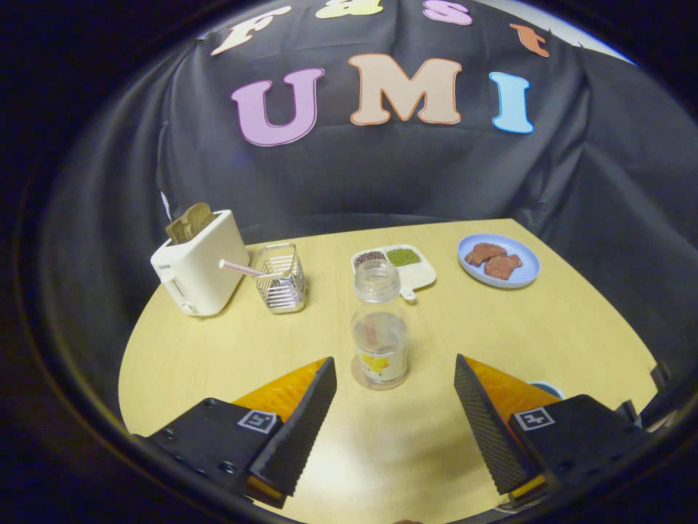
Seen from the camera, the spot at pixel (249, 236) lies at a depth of 781mm.
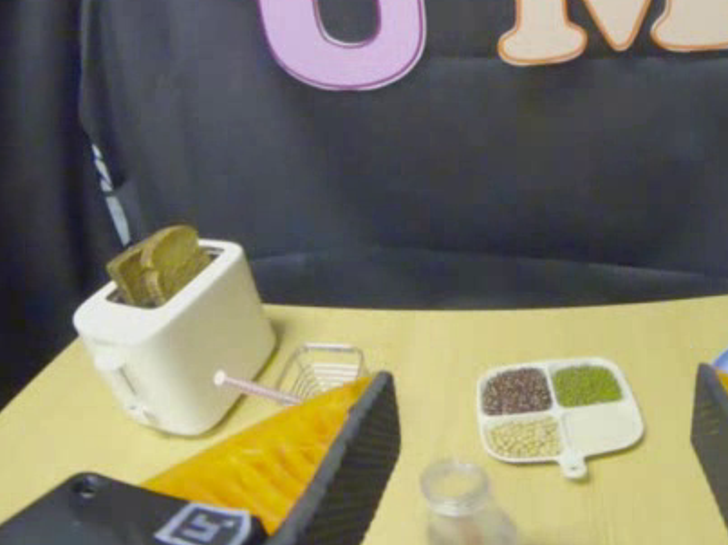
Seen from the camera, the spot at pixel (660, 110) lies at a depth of 678mm.
